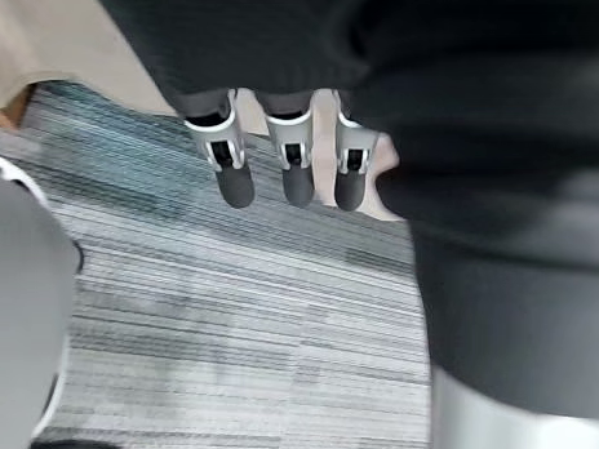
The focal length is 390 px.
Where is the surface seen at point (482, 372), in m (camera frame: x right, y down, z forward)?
(0.035, 0.029, 0.075)

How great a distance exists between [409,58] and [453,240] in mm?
32

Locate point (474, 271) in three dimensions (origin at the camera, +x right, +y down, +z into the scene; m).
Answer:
(0.031, 0.008, 0.068)

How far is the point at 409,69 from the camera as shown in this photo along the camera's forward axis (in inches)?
2.37

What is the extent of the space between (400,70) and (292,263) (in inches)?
25.02

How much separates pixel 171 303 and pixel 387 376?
1.386ft

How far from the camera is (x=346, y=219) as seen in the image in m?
0.734

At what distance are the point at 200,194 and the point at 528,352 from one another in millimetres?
617

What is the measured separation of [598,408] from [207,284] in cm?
60.5

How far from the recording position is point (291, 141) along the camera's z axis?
15.0 cm

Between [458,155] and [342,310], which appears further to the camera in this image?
[342,310]

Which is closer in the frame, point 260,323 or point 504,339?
point 504,339

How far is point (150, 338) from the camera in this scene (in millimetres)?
599

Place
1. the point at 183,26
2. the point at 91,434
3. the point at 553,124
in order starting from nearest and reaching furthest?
the point at 553,124 < the point at 183,26 < the point at 91,434

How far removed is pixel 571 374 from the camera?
66 millimetres

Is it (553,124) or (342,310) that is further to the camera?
(342,310)

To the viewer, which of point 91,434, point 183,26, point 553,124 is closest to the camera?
point 553,124

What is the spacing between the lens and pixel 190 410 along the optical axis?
60.9 cm

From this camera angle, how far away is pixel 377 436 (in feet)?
2.370

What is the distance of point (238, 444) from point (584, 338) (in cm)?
67.3

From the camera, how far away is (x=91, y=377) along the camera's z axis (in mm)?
568

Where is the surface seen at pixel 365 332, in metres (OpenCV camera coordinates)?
(0.125, 0.203, 0.730)

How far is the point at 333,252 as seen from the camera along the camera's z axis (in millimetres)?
720
